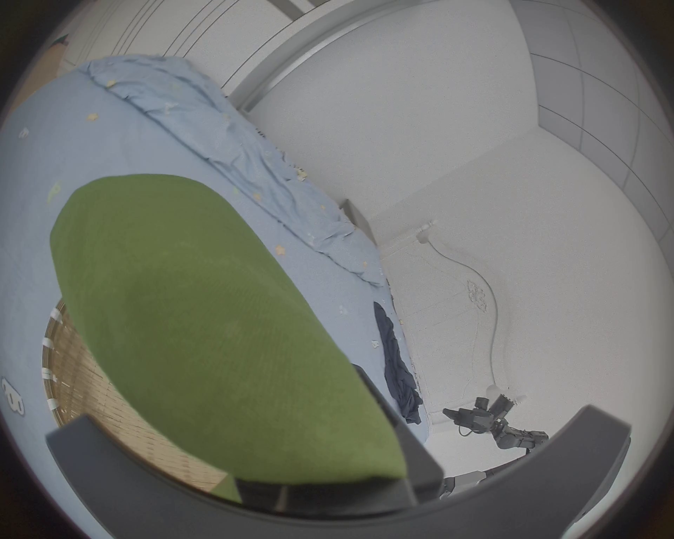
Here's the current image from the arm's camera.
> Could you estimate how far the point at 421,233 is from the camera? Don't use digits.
Five feet
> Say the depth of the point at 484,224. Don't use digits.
Four feet
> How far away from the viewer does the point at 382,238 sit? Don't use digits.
Six feet
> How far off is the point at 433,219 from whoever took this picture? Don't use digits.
Five feet
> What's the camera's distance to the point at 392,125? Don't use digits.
Four feet
